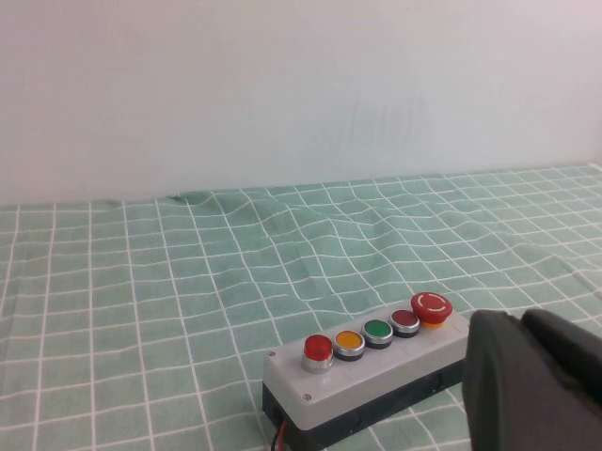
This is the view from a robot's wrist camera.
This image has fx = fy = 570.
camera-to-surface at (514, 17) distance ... 905 millimetres
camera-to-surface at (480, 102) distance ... 978 millimetres
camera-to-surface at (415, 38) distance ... 873 millimetres
